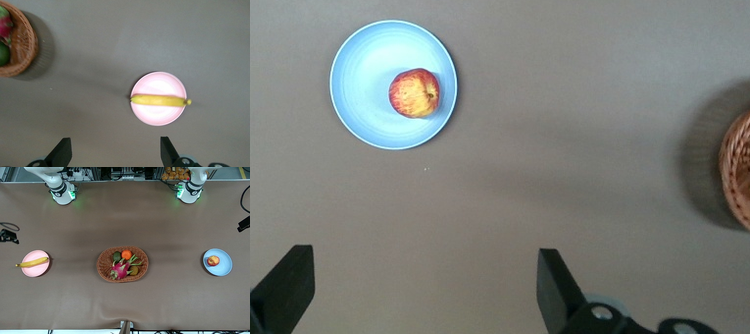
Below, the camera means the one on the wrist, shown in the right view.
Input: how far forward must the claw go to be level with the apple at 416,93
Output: About 38 centimetres
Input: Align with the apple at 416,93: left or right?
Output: Left
